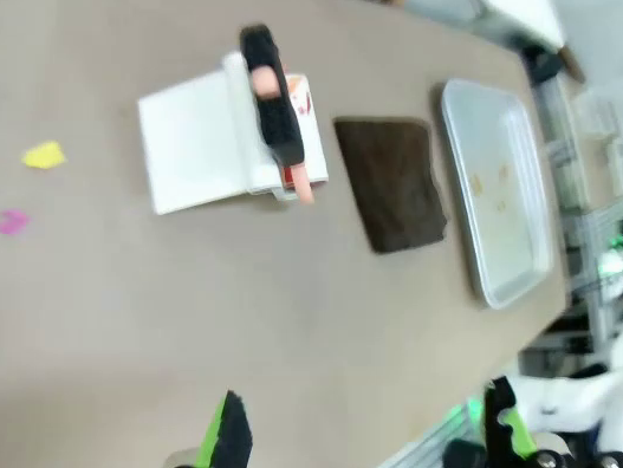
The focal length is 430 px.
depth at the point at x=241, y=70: 32.3 cm.
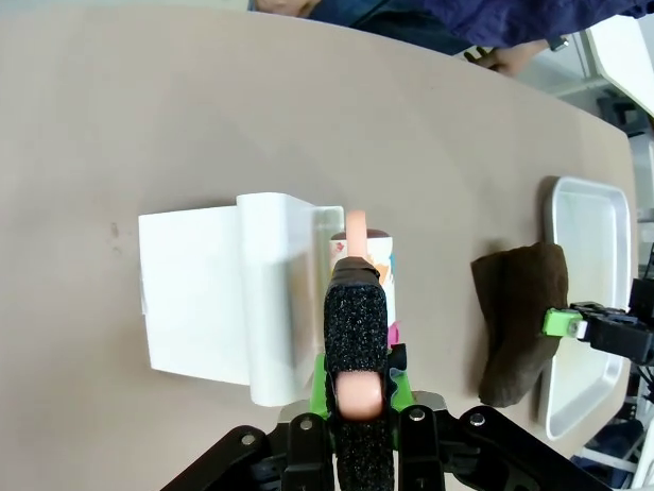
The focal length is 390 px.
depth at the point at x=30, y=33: 19.1 cm.
